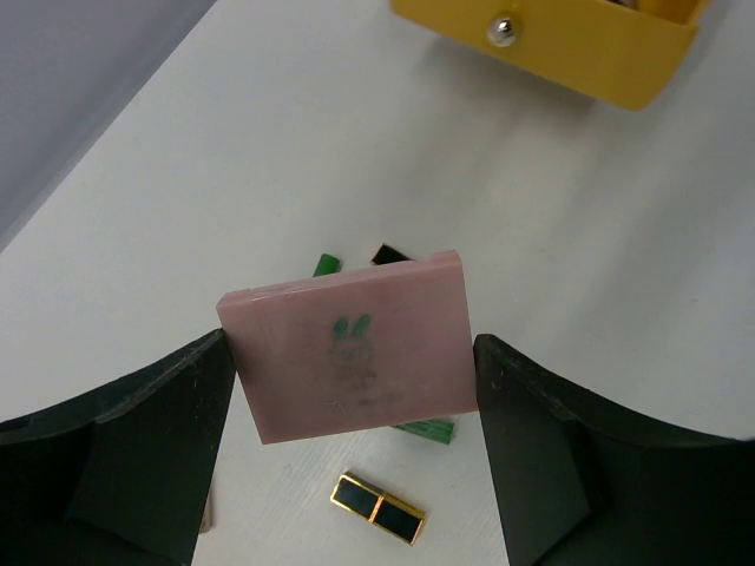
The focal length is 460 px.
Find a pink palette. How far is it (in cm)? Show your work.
Location: (366, 348)
Edge pixels: (239, 373), (468, 330)
Span in pixels = √((468 − 239)² + (373 − 330)²) = 233 px
Actual span ≈ 7.1 cm
Depth = focal length × actual span ÷ span in pixels = 460 × 7.1 ÷ 233 = 14.0 cm
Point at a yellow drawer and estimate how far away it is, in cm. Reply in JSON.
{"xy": [617, 53], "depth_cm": 29.9}
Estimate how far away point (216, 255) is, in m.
0.461
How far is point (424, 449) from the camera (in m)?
0.389
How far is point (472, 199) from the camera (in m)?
0.436
